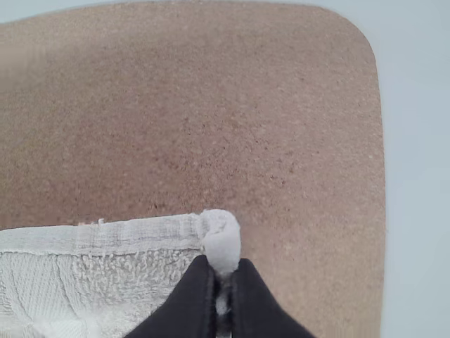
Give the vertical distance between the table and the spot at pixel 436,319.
0.0 cm

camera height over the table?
21.1 cm

